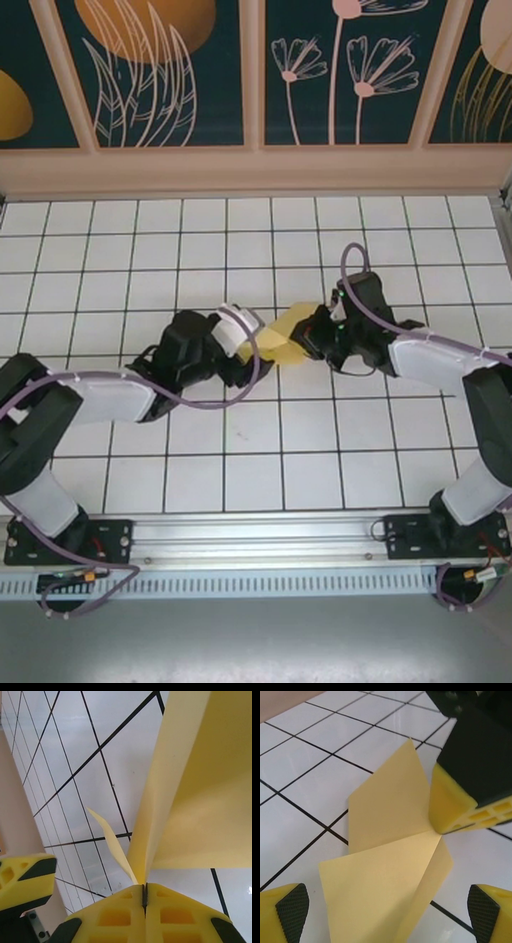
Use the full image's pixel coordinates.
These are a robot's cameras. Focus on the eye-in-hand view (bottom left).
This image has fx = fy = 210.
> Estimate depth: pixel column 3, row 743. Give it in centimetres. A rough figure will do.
approx. 68 centimetres
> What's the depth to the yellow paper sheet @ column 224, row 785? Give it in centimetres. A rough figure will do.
approx. 12 centimetres
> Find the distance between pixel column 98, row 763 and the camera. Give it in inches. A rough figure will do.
approx. 10 inches
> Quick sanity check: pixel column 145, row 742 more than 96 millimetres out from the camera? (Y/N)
Y
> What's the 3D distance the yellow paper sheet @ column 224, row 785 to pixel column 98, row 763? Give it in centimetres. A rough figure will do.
approx. 16 centimetres
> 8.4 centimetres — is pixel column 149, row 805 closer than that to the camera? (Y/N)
N
